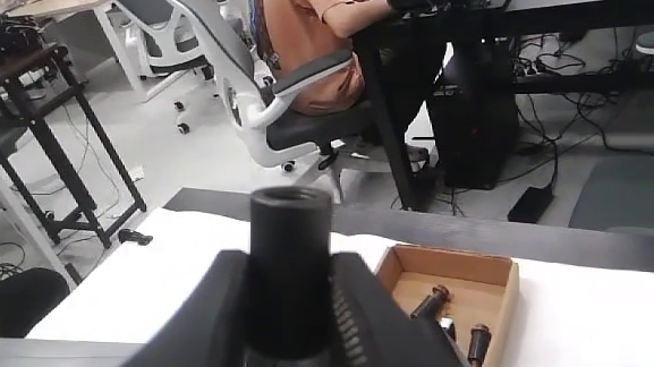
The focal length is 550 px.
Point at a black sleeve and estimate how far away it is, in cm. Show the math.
Location: (289, 254)
Endpoints: (289, 186), (289, 358)
Apparent span = 358 - 186 = 172 px
Real span ≈ 3.6 cm
Depth = focal length × real span / apparent span = 550 × 3.6 / 172 = 11.5 cm
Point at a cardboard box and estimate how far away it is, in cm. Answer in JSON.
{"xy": [495, 282], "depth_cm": 64.4}
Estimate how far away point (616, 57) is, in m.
2.283
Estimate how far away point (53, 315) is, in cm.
87.0
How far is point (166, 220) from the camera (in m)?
1.006
